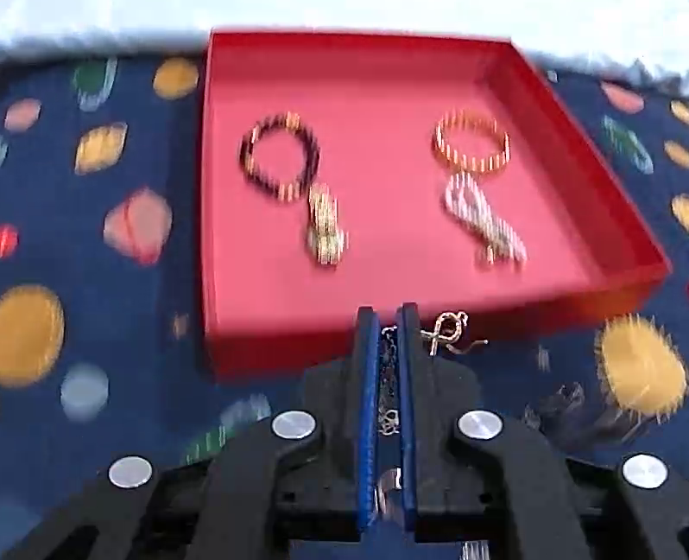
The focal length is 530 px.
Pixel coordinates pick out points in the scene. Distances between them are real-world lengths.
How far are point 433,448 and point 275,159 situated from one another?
0.282m

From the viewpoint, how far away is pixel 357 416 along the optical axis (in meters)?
0.089

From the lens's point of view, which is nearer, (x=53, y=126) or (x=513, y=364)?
(x=513, y=364)

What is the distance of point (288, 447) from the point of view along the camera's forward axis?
81 millimetres

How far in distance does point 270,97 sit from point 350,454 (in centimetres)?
33.6

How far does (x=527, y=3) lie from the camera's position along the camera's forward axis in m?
0.478

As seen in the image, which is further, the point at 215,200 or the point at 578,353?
the point at 215,200

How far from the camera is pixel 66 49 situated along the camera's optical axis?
347 millimetres

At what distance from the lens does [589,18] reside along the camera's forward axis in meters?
0.487

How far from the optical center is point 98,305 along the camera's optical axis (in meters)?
0.259

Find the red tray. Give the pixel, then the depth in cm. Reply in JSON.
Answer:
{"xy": [559, 130], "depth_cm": 34.0}

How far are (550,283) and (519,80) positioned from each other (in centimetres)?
17.6

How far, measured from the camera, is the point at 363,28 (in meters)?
0.389

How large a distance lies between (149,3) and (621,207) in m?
0.386

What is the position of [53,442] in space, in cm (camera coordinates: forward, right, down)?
(21.3, -13.4, 8.1)

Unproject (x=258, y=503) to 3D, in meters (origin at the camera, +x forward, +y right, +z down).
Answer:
(0.069, -0.012, 0.032)

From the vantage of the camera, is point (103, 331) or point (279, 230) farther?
point (279, 230)

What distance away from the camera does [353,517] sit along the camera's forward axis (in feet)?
0.239
